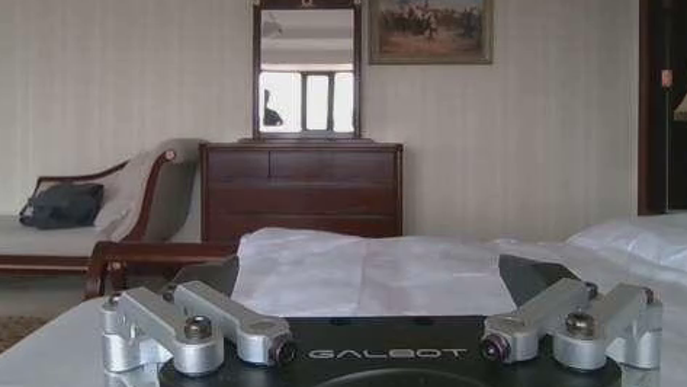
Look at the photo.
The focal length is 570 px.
i wonder if the dark bag is wider than 0.12 m yes
Distance of the dark bag from the lens? It's roughly 3.19 m from the lens.
From the image, estimate how long the dark bag really is. I'd guess 0.43 m.
